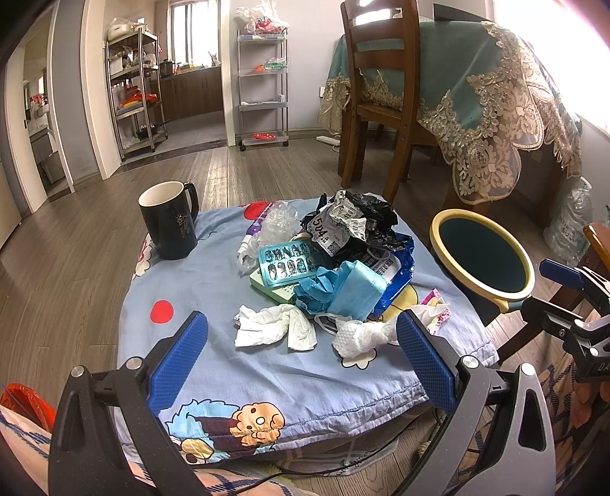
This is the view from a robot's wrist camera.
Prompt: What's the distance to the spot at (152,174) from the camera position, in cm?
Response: Depth: 129.9 centimeters.

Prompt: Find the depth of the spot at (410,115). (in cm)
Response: Depth: 56.1 centimeters.

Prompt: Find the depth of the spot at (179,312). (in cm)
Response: It's about 28.2 centimeters away.

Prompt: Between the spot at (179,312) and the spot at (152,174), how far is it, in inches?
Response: 57.1 inches

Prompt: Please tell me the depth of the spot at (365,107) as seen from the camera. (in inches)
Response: 29.9 inches from the camera.

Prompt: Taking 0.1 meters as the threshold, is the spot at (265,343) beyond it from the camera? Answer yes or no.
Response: yes

